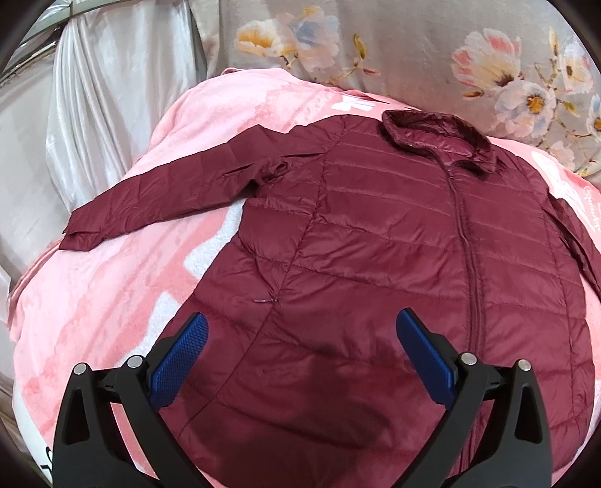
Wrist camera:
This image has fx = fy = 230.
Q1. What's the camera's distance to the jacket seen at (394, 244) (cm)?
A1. 21.0 cm.

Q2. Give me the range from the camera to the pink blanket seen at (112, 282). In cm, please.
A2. 21.4 cm.

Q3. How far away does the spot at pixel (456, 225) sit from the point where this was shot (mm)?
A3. 221 mm.

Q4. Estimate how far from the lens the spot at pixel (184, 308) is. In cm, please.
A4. 17.8 cm.

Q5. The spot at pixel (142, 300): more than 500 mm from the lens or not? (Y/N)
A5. N.

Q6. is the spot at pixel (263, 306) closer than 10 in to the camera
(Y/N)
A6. Y.

